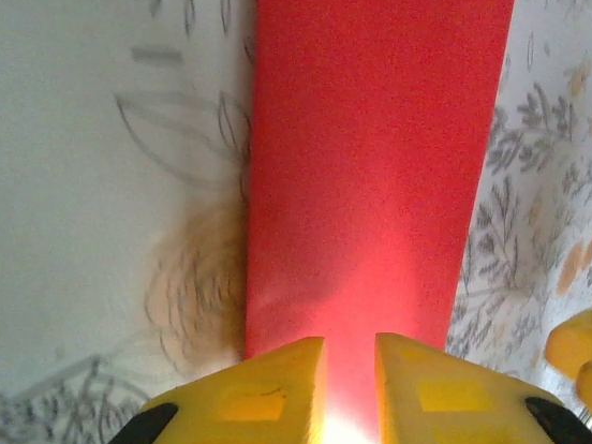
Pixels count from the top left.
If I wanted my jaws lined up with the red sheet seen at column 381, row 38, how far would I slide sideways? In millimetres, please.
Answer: right 7 millimeters
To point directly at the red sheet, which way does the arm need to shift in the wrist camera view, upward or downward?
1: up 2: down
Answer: 1
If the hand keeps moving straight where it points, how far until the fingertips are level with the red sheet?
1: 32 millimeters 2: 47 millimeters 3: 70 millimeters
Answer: 1
